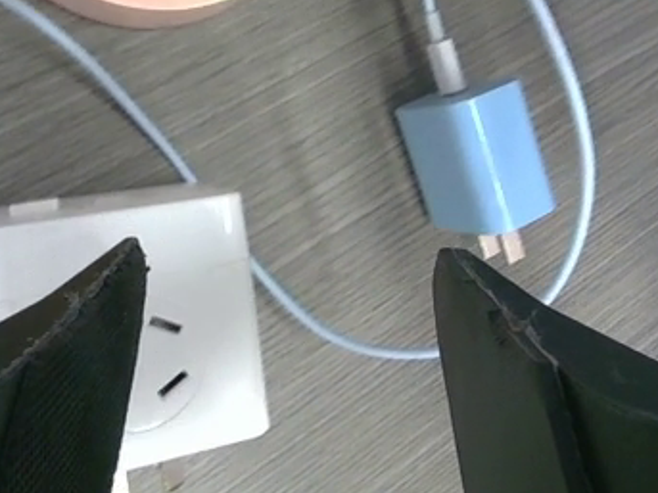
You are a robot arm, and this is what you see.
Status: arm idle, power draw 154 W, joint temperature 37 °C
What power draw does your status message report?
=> 154 W
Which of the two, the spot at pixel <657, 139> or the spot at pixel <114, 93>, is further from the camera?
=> the spot at pixel <657, 139>
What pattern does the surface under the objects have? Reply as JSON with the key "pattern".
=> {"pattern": "wood grain"}
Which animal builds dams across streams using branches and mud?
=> The beaver
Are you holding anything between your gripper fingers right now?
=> No, there is nothing gripped between my fingers.
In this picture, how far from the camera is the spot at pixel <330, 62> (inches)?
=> about 9.4 in
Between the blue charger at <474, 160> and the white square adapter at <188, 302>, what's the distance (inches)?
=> about 3.7 in
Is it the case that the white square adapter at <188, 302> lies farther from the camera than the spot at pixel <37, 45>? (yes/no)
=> no
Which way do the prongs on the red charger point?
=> The charger is blue; its prongs point downward.
